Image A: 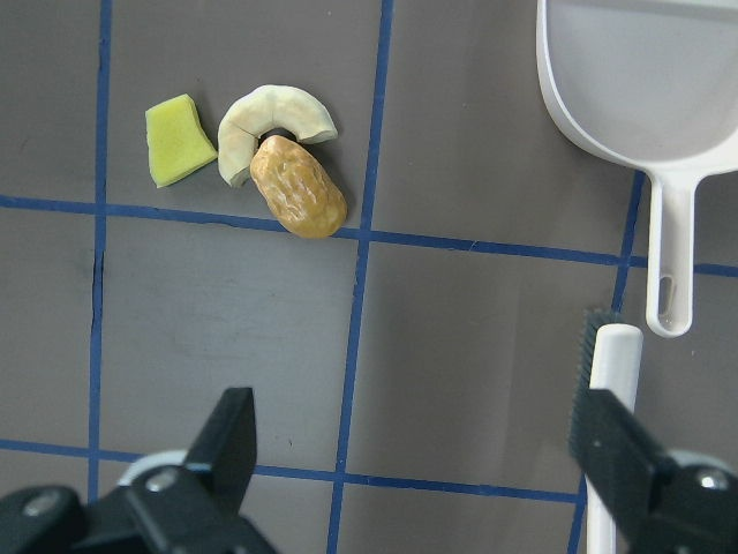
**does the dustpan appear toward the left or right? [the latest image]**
right

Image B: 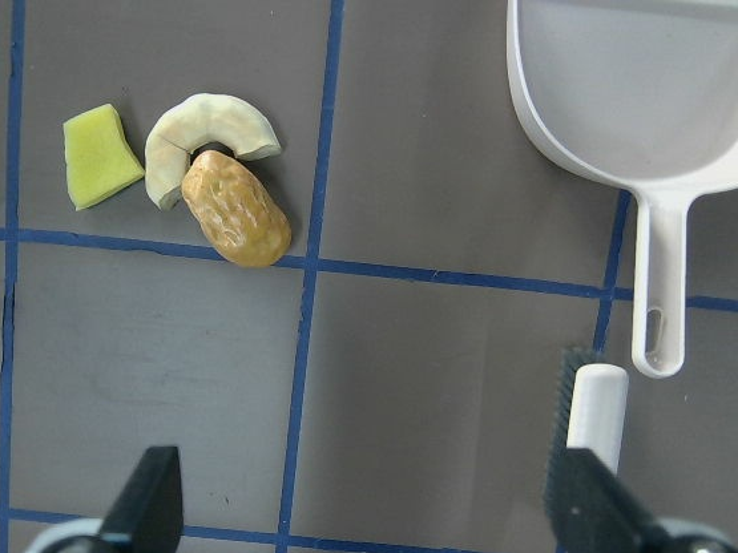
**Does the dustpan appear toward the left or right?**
right

